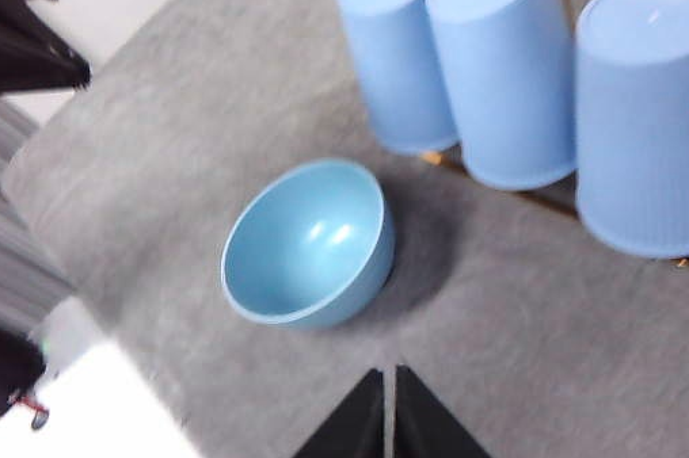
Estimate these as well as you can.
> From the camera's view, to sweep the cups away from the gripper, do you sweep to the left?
no
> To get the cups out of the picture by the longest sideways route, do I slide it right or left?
left
